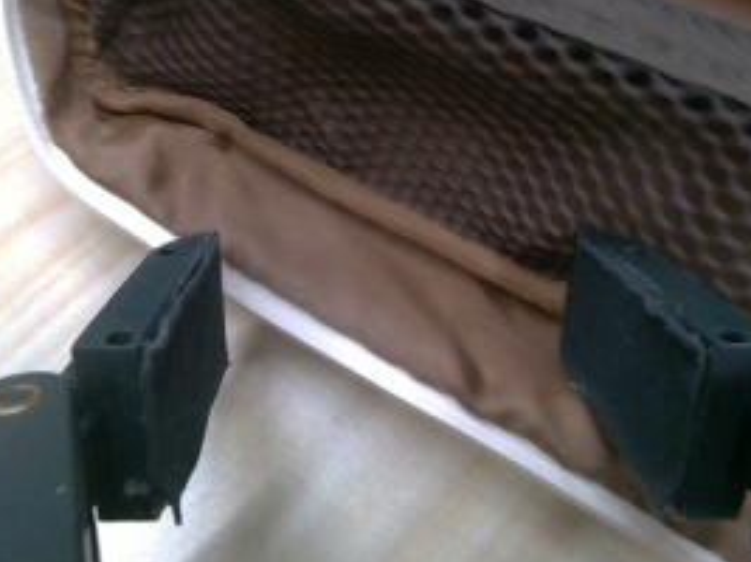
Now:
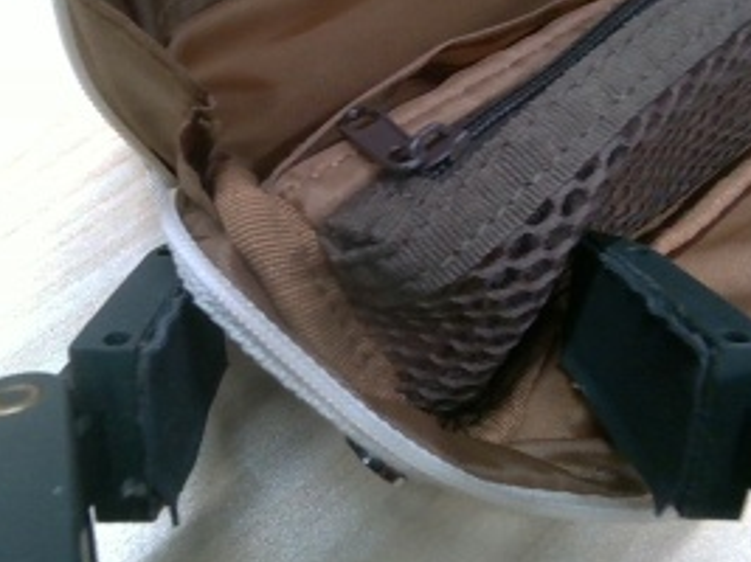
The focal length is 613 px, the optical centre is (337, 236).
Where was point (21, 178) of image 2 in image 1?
out of view
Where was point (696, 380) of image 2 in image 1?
on the gripper
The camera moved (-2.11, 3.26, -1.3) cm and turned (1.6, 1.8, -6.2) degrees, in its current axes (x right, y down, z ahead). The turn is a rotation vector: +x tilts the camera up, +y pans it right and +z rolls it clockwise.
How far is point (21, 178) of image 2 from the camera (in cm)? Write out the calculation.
Same point in image 1: out of view, so can't triangulate
Depth by eye ≈ 13.0 cm
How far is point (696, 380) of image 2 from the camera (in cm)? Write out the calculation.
Same point in image 1: it moves with the camera, so can't triangulate
Depth by eye ≈ 6.6 cm
